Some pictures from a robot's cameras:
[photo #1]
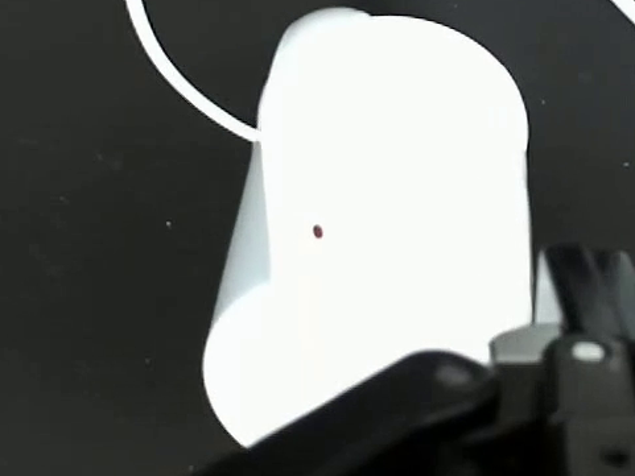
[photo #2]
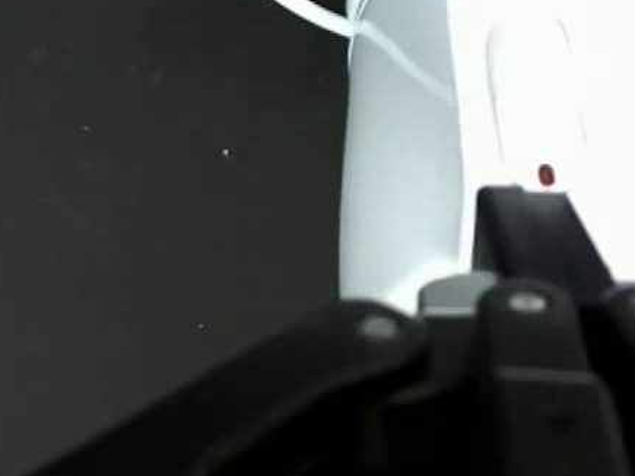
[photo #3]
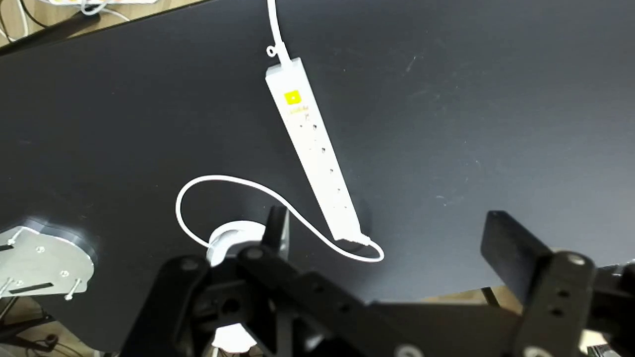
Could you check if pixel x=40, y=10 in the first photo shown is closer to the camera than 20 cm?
No
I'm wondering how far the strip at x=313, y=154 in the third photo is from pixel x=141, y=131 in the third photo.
My estimate is 26.4 cm.
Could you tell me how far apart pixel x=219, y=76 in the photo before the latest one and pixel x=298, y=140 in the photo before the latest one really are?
It comes to 4.4 cm.
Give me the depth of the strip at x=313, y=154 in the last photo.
55.8 cm, roughly.
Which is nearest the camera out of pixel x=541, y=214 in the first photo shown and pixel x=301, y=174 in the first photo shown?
Pixel x=301, y=174 in the first photo shown sits closer.
